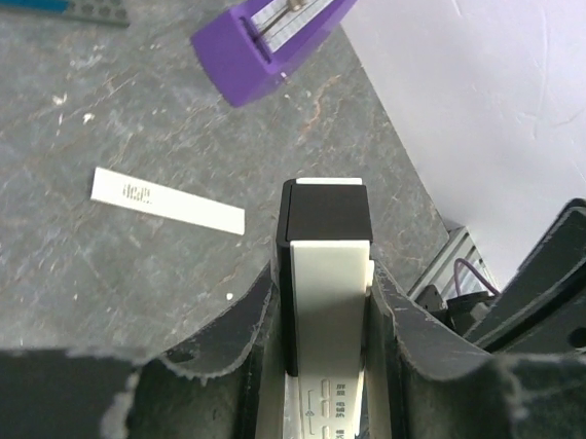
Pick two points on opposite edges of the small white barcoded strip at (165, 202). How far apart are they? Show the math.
Actual size: about 14.8 cm
Endpoints: (93, 183), (243, 223)
Apparent size = sqrt((243 - 93)^2 + (223 - 183)^2) = 155 px
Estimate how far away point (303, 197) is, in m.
0.116
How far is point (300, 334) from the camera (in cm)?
12.0
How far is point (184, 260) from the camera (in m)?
0.407
